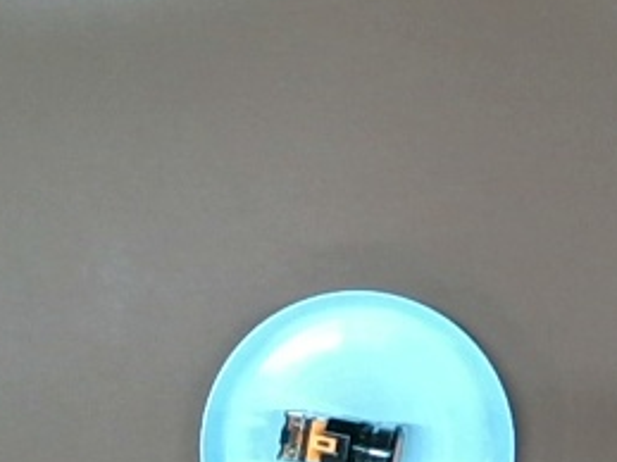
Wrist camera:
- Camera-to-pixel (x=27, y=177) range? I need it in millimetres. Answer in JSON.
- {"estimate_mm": 601}
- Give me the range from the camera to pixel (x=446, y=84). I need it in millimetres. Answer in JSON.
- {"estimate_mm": 575}
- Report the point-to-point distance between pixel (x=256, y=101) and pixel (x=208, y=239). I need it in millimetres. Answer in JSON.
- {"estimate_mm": 90}
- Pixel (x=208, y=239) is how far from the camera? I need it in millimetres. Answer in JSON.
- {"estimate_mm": 581}
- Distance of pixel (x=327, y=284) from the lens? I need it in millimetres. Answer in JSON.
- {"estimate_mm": 568}
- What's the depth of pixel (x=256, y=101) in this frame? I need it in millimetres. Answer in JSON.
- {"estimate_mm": 589}
